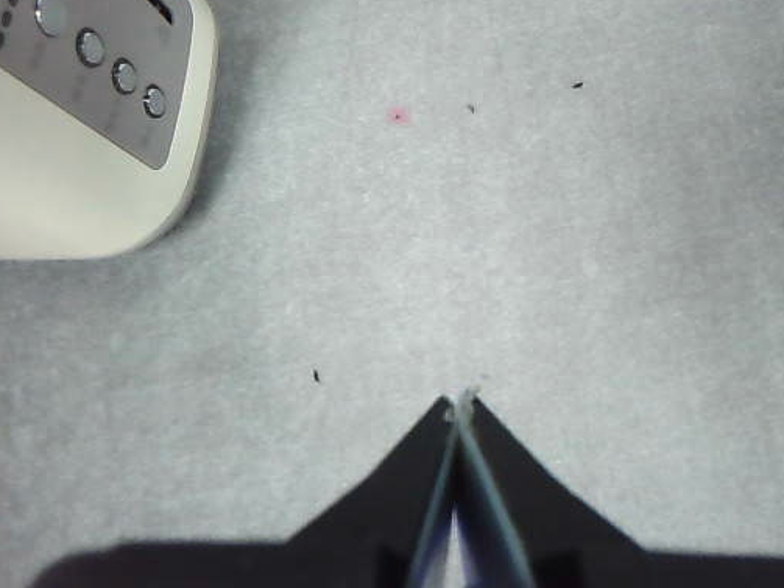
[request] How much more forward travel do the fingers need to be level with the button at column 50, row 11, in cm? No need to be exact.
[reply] 14 cm
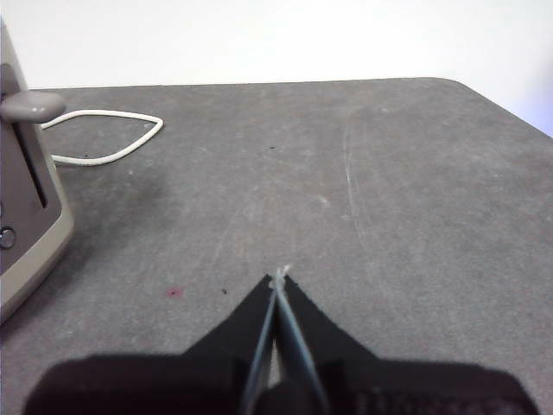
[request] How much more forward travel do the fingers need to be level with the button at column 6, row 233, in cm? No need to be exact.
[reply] 10 cm
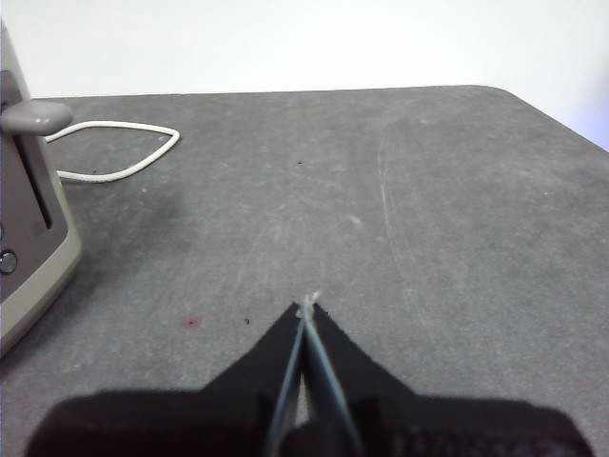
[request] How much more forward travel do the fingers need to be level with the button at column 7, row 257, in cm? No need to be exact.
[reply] 10 cm
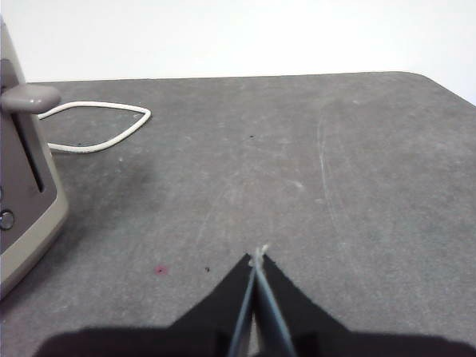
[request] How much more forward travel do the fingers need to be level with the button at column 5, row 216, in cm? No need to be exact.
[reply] 10 cm
